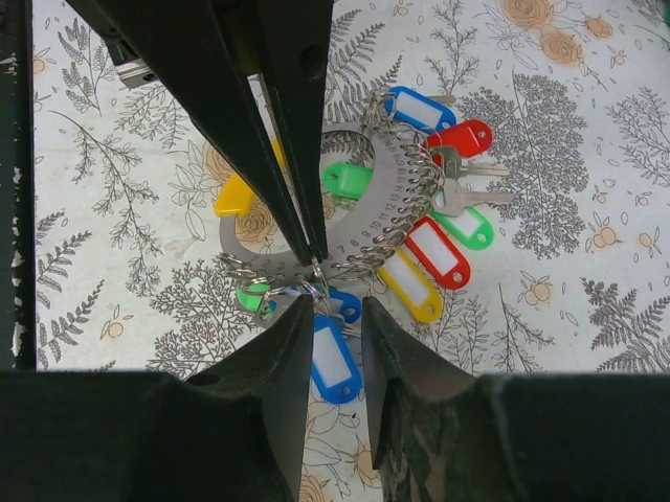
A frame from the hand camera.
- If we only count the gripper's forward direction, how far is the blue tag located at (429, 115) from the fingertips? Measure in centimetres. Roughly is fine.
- 14 cm
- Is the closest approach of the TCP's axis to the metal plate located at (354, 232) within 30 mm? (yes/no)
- Yes
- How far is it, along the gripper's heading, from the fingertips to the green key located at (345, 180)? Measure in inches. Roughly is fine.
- 4 in
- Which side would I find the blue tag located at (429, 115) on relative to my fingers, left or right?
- Right
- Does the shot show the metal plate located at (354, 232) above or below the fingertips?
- Above
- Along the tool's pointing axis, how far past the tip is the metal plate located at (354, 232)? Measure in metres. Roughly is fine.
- 0.05 m
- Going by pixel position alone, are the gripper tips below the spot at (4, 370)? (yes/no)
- No
